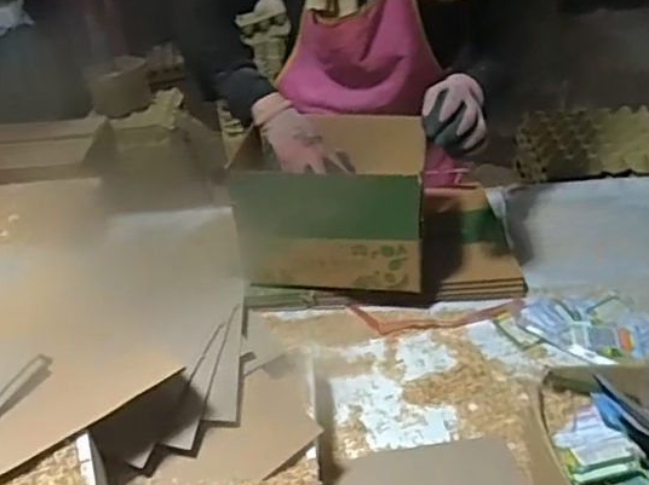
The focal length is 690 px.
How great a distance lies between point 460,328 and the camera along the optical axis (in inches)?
37.28

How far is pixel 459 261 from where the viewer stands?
1.039 meters

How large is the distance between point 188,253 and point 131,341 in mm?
186

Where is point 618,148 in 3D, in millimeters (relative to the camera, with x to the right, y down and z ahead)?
(674, -217, 1601)

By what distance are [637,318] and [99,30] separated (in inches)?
87.09

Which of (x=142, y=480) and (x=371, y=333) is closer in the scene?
(x=142, y=480)

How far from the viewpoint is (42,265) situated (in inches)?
32.55

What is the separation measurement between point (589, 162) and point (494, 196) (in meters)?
0.389

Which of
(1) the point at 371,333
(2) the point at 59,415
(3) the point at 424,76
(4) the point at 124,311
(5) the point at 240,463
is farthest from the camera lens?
(3) the point at 424,76

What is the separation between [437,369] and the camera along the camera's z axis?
892 mm

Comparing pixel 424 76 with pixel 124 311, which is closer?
pixel 124 311

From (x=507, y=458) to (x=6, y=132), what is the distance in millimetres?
1812

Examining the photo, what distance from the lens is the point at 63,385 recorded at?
2.095 ft

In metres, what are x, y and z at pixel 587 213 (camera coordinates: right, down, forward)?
(0.456, -0.050, 1.205)

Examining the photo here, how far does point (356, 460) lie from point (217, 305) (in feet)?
0.776

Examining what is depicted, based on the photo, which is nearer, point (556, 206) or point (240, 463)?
point (240, 463)

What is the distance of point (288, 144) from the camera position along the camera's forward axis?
1027 mm

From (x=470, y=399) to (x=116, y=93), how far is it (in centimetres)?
169.1

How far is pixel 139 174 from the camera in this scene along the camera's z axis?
215.2cm

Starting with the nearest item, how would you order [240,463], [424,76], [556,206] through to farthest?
[240,463] < [424,76] < [556,206]

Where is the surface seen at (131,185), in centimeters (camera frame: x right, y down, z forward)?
(-60.0, -17.7, 214.3)

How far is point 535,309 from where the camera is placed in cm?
96.0

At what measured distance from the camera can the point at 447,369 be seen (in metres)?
0.880
